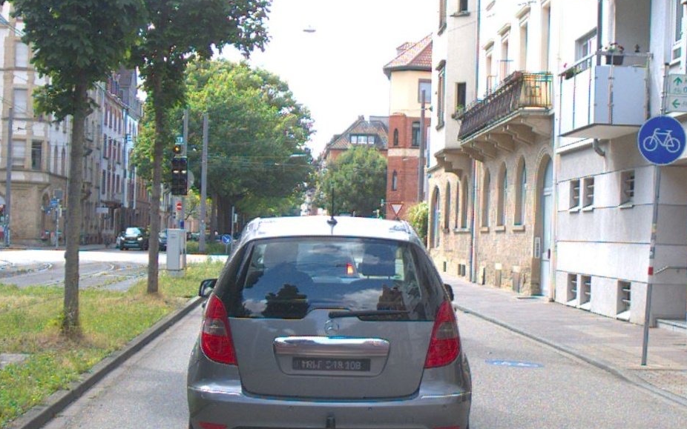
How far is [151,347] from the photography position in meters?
15.8

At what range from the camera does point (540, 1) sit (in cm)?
3205

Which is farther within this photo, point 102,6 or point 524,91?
point 524,91

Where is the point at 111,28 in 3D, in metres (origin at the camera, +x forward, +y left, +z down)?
(14.23, 2.75, -2.10)

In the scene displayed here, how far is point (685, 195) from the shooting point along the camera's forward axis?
2169 centimetres

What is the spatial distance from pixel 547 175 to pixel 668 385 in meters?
18.5

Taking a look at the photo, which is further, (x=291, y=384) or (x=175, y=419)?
(x=175, y=419)

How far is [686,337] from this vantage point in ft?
63.4

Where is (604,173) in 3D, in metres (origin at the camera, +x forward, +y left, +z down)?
(25.13, -5.46, -0.82)

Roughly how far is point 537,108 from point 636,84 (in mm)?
10211

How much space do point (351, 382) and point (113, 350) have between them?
24.8 feet

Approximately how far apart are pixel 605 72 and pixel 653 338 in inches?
209

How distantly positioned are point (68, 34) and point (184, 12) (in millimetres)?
9626

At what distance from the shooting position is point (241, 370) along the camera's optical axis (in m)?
6.99

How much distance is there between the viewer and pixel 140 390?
11.4m

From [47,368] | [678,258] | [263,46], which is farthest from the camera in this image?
[263,46]

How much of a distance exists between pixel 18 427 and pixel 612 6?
1895cm

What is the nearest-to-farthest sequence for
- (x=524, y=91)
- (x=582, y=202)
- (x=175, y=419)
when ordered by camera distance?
(x=175, y=419), (x=582, y=202), (x=524, y=91)

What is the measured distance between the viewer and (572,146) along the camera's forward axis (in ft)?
90.3

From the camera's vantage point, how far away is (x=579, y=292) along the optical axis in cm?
2693

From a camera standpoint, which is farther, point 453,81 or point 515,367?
point 453,81

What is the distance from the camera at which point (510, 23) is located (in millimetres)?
36560

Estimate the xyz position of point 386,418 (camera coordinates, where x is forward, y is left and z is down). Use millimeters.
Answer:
(6914, -250, 1122)
